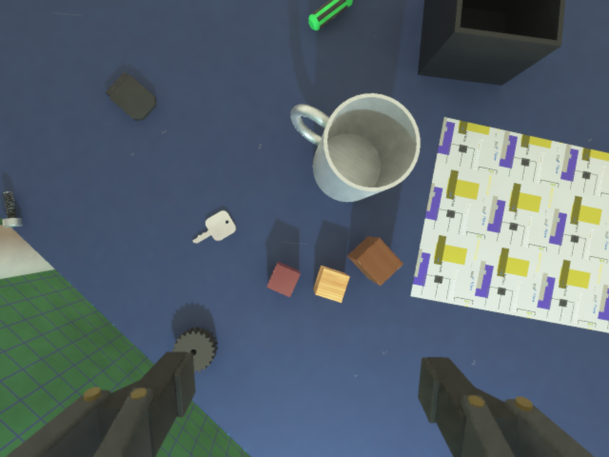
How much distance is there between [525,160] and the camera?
0.378 m

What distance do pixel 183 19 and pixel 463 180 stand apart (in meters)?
0.364

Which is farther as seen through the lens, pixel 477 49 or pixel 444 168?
pixel 444 168

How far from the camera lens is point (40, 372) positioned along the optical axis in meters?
0.607

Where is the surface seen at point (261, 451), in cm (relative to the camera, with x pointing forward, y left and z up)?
(36.0, 4.8, -24.9)

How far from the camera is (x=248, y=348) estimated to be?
1.178ft

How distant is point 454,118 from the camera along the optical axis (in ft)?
1.225

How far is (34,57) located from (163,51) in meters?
0.135

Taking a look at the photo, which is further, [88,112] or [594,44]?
[594,44]

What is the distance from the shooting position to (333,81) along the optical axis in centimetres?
36.5

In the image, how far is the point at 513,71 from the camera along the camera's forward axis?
13.61 inches

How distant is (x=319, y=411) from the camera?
36.4 centimetres

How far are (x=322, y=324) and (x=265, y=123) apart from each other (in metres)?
0.234

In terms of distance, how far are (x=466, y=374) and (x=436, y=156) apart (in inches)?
10.04

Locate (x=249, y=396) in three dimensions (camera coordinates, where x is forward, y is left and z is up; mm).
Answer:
(359, 61, -187)

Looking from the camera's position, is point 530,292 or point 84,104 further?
point 530,292

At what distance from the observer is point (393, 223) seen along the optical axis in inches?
14.53
